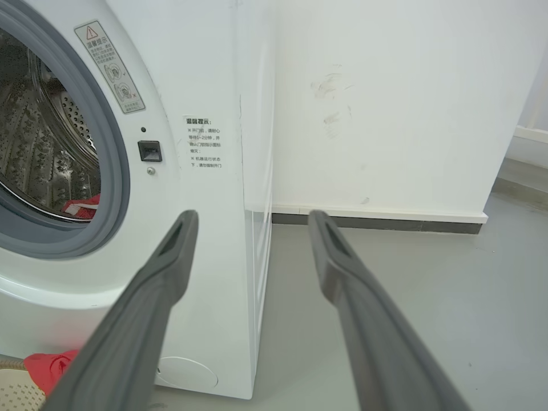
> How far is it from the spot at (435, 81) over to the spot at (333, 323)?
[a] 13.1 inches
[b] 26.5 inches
[b]
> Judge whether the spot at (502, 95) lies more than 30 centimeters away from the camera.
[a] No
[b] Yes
[b]
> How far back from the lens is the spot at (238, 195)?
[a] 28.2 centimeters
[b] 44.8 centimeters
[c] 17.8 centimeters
[a]
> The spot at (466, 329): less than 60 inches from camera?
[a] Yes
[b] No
[a]
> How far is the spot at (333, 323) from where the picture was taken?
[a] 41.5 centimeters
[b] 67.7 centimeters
[b]
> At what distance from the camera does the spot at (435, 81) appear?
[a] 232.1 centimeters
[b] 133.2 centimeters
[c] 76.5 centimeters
[c]
